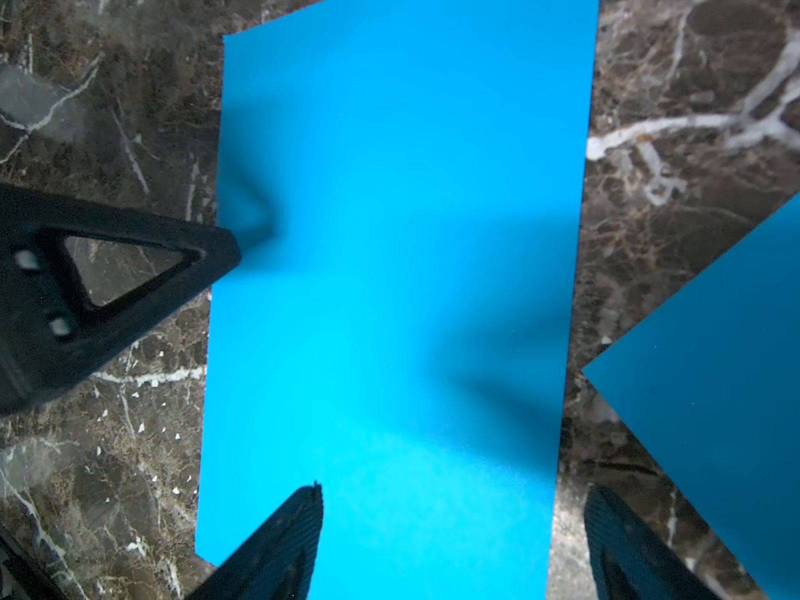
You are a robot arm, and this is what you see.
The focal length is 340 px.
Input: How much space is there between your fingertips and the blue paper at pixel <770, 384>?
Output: 97 mm
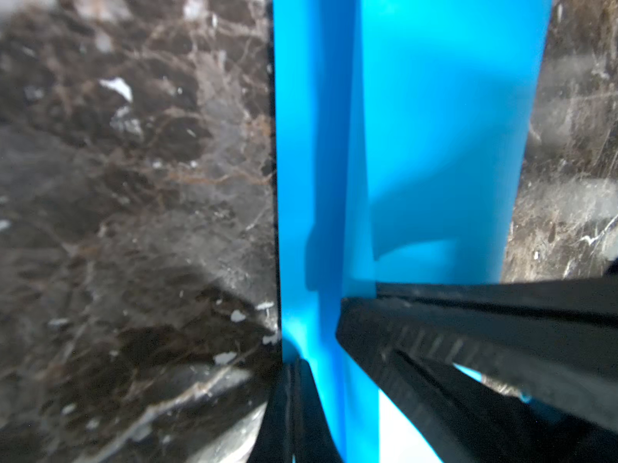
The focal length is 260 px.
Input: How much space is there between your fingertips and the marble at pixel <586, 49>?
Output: 267 mm
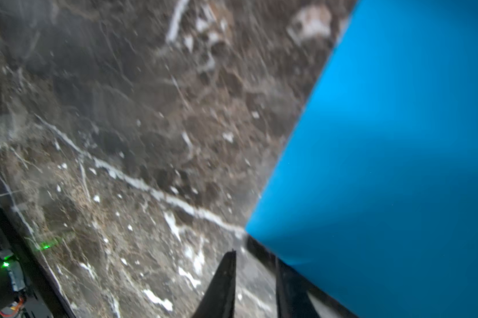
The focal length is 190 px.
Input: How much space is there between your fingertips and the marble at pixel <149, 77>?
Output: 116 mm
